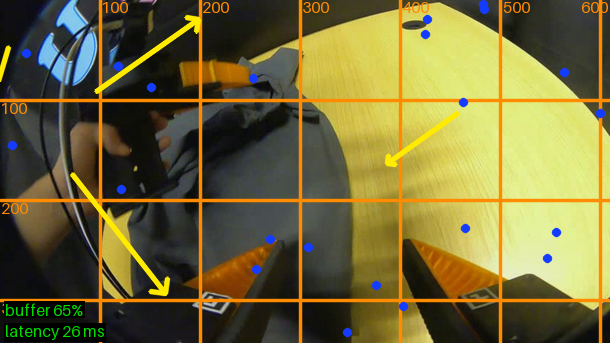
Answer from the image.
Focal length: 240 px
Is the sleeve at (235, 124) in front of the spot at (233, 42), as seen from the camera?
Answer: Yes
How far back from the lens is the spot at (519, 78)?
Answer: Approx. 17.4 centimeters
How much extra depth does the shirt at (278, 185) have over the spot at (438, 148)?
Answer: Approx. 6.5 centimeters
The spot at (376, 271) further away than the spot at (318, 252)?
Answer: No
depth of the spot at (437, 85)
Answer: Approx. 23.6 centimeters
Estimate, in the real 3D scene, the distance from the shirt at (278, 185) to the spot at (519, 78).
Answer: Approx. 35.0 centimeters
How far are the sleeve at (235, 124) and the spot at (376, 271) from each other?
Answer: Approx. 25.7 centimeters
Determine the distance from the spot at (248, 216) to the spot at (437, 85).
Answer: Approx. 29.5 centimeters
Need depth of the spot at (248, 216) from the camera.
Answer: Approx. 25.4 centimeters
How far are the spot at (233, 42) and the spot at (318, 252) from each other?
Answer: Approx. 57.9 centimeters
